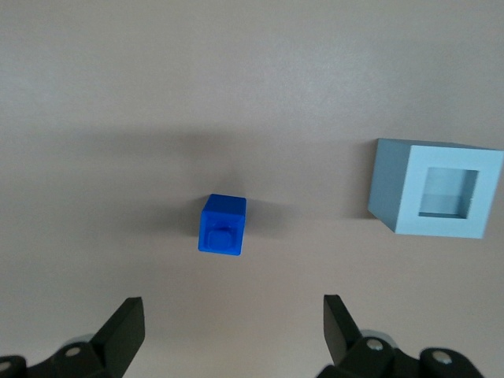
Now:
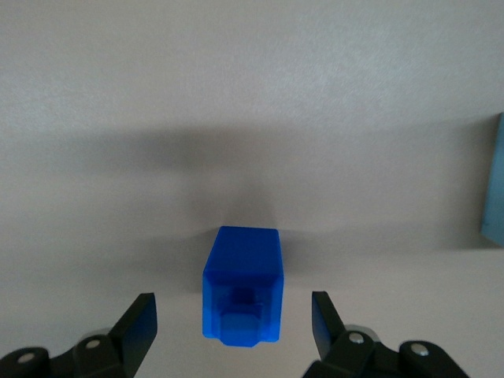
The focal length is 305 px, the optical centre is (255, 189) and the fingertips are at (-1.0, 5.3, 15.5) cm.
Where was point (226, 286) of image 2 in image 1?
[213, 220]
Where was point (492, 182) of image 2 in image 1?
[374, 179]
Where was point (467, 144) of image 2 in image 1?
[359, 155]
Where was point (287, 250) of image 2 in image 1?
[250, 212]
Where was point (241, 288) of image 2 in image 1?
[221, 222]
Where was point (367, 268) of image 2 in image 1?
[299, 226]
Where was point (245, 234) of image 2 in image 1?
[225, 198]
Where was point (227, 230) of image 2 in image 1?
[214, 195]
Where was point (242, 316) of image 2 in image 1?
[221, 234]
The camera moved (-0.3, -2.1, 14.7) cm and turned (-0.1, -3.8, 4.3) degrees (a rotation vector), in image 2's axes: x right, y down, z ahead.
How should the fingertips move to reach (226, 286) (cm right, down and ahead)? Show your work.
In image 1: (213, 220)
Lens distortion: small
With the camera's turn undone = (213, 220) rotated by (0.1, 3.8, -4.3) degrees = (236, 222)
Disparity in y = 222 − 286 = -64 px
Pixels from centre = 222 − 189 = 33 px
Depth = (focal length × move down − pixels from centre × move ahead) ÷ disparity = (305 × (-2.1) − 33 × 14.7) ÷ (-64) = (-640.5 − 485.1) ÷ (-64) = -1125.6 ÷ (-64) = 17.6 cm
Right of the camera = (x − centre x) × depth ÷ focal length = (226 − 255) × 17.6 ÷ 305 = -1.7 cm
Down from the camera = (y − centre y) × depth ÷ focal length = (286 − 189) × 17.6 ÷ 305 = 5.6 cm
Offset = (right, down, depth) − fingertips = (-1.7, 5.6, 17.6) − (-1.0, 5.3, 15.5) = (-0.7, 0.3, 2.1) cm
Between the fingers? no
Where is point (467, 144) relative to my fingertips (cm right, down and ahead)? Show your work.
In image 1: (359, 155)
Lens distortion: small
With the camera's turn undone = (359, 155) rotated by (0.1, 3.8, -4.3) degrees = (379, 145)
Disparity in x = 379 − 467 = -88 px
Pixels from centre = 379 − 255 = 124 px
Depth = (focal length × move right − pixels from centre × move ahead) ÷ disparity = (305 × (-0.3) − 124 × 14.7) ÷ (-88) = (-91.5 − 1822.8) ÷ (-88) = -1914.3 ÷ (-88) = 21.8 cm
Right of the camera ≈ 15.4 cm
Down from the camera ≈ -3.3 cm
Offset = (right, down, depth) − fingertips = (15.4, -3.3, 21.8) − (-1.0, 5.3, 15.5) = (16.4, -8.6, 6.3) cm
Between the fingers? no
